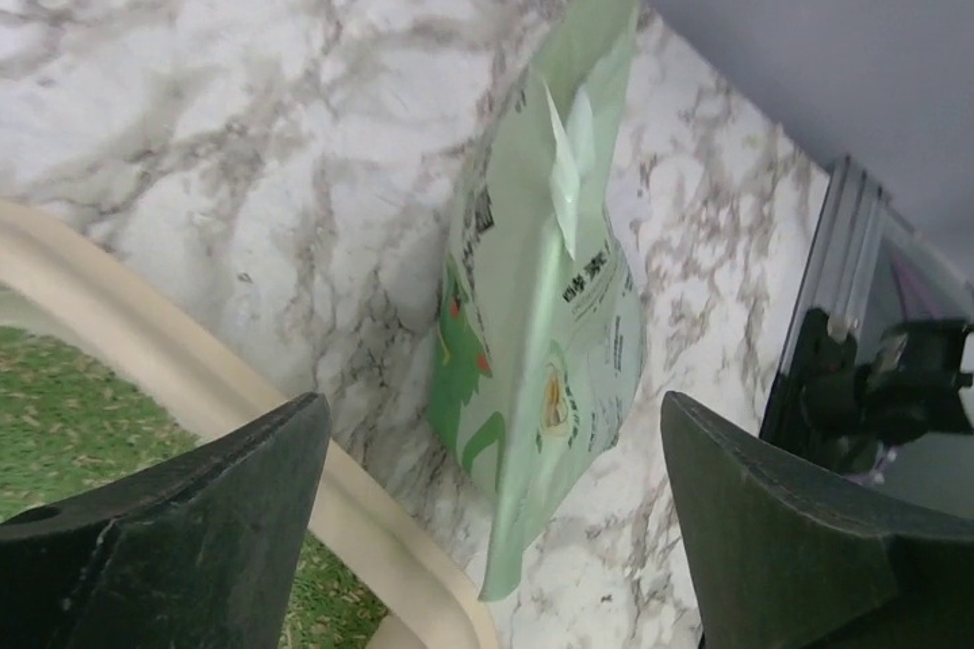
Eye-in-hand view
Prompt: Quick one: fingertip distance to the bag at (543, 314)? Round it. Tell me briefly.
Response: The bag sits 2 in from the gripper's fingertips.

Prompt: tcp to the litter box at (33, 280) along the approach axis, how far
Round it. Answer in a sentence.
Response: The axial distance from the jaws to the litter box is 2 in.

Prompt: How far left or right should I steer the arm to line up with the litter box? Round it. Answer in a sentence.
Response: The sideways correction needed to align the end effector with the litter box is 6 in to the left.

